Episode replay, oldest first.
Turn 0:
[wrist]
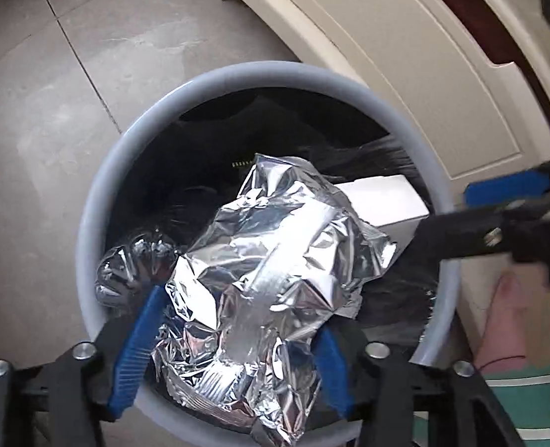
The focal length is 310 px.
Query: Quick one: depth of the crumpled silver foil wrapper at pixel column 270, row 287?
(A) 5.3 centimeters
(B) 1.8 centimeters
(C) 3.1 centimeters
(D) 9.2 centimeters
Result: D
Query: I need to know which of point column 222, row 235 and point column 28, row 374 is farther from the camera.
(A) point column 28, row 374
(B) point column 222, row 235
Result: B
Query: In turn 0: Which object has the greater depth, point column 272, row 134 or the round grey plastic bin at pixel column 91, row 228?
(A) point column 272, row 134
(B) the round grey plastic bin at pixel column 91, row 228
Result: A
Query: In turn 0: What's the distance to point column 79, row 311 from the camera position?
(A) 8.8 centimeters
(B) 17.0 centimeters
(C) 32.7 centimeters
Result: C
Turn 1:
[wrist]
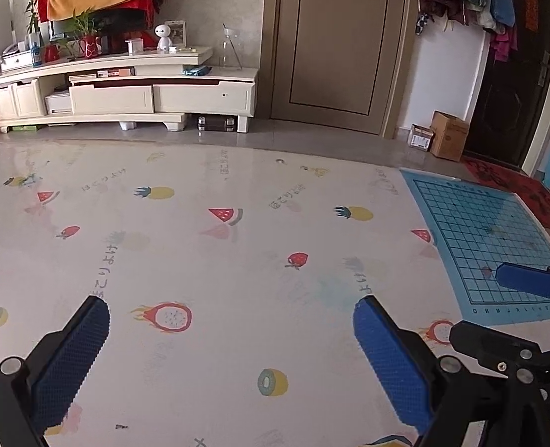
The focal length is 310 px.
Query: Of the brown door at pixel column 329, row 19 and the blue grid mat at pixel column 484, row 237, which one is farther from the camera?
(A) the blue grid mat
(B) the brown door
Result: B
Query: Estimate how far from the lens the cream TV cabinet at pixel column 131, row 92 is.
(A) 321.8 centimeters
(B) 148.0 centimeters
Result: B
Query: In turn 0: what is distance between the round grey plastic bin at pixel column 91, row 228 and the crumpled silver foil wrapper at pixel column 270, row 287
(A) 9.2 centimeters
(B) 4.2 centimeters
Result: A
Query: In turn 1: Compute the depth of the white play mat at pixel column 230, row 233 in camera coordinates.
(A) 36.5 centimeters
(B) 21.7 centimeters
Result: A
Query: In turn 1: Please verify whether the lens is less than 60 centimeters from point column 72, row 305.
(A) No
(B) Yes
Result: B
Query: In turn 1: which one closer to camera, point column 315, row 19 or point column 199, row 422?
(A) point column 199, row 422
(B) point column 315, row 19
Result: A
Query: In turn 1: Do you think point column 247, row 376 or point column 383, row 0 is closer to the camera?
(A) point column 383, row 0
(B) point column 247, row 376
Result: B
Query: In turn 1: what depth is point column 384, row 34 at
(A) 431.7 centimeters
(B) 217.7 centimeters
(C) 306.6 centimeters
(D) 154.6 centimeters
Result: D
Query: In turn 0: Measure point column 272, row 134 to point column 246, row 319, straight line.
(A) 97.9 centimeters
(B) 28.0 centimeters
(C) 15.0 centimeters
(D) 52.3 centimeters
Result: C
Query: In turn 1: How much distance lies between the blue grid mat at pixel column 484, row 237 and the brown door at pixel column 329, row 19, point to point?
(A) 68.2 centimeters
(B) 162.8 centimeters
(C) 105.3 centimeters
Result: B
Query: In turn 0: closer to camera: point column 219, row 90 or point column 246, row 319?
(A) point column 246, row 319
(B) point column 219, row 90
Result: A
